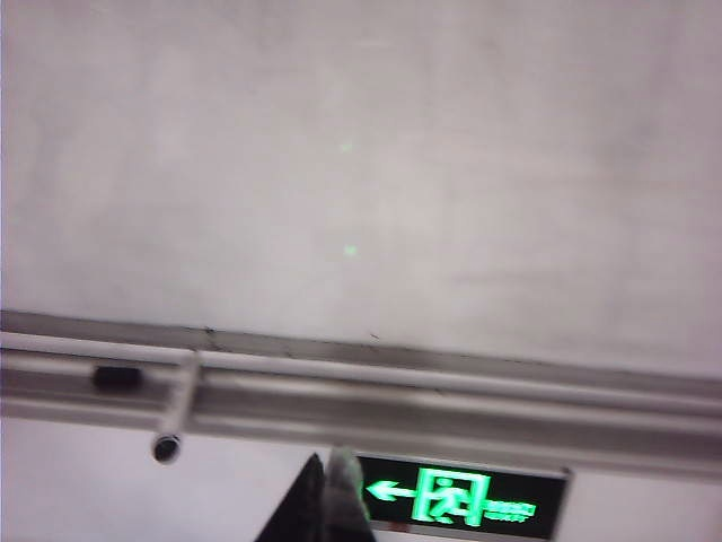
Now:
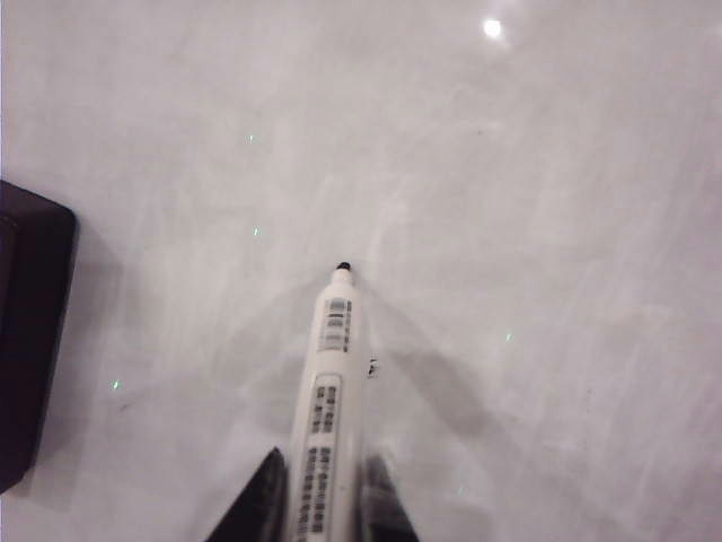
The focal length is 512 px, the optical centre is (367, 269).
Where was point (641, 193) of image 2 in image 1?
out of view
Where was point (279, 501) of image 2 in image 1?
on the gripper
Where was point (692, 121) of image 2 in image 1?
out of view
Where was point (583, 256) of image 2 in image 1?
out of view
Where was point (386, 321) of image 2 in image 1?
out of view
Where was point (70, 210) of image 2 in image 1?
out of view
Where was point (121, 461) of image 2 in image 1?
out of view
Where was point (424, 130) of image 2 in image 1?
out of view
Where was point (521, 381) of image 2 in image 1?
out of view
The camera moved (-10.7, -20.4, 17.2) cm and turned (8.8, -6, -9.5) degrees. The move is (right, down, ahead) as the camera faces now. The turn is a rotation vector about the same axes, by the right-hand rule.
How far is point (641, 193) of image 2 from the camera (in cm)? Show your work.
Match in image 1: out of view, so can't triangulate
Estimated depth ≈ 15.3 cm
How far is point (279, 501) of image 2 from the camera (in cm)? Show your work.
Match in image 1: it moves with the camera, so can't triangulate
Estimated depth ≈ 8.6 cm
